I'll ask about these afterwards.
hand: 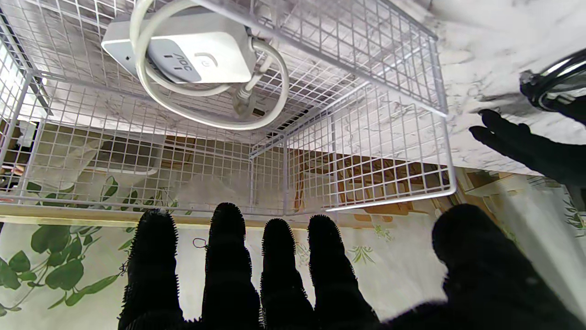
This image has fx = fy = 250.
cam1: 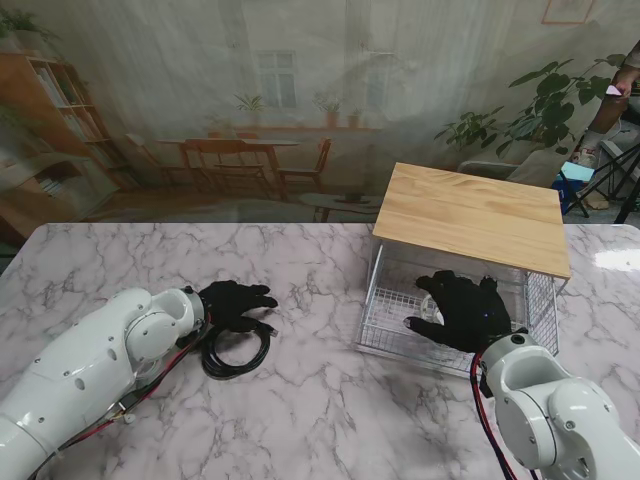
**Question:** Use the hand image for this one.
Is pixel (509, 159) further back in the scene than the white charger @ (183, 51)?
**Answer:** Yes.

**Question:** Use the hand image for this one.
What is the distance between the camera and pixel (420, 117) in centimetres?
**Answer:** 40.5

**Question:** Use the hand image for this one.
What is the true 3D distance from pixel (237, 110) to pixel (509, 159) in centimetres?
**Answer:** 68.3

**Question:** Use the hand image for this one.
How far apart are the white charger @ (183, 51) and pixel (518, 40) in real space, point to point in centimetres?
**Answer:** 31.4

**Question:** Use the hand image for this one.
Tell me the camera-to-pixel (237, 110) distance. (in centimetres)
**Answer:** 28.7

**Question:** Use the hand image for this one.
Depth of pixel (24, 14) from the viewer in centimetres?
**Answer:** 22.2

